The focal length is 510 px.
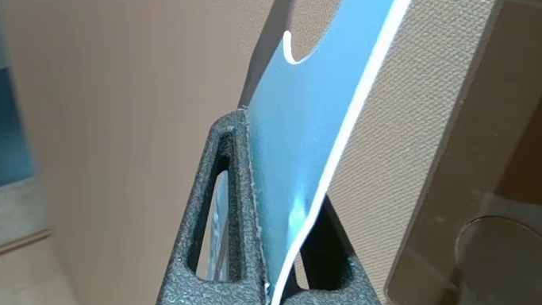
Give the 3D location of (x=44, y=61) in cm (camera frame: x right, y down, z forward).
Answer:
(-29.7, -12.0, 63.9)

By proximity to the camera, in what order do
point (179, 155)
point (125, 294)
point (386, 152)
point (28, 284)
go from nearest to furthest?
point (386, 152) < point (179, 155) < point (125, 294) < point (28, 284)

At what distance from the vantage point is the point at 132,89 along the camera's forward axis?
417mm

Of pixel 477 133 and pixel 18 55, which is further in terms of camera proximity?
pixel 18 55

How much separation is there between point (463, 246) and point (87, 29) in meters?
0.40

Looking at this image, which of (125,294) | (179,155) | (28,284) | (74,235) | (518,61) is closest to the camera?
(518,61)

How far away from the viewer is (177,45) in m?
0.33

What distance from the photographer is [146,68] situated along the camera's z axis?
38.1cm

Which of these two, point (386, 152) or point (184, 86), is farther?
point (184, 86)

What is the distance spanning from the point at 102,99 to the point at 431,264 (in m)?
0.39

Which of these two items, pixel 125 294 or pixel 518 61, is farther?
pixel 125 294

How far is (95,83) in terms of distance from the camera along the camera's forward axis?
19.50 inches

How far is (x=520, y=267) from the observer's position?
16.2cm

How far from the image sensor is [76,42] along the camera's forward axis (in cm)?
50.2

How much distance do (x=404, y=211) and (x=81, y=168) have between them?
1.758 feet

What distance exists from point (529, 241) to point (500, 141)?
0.03 metres

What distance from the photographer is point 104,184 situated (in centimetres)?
59.1

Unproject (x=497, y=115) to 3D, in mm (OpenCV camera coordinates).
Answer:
(63, -10, 154)

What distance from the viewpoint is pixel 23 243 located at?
121.9 centimetres

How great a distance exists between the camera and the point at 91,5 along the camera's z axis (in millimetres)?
433

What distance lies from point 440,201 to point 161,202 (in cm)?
31.4

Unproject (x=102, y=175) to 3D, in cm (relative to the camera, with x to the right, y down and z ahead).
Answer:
(-20.0, 2.7, 58.5)

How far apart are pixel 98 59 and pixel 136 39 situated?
10.2cm
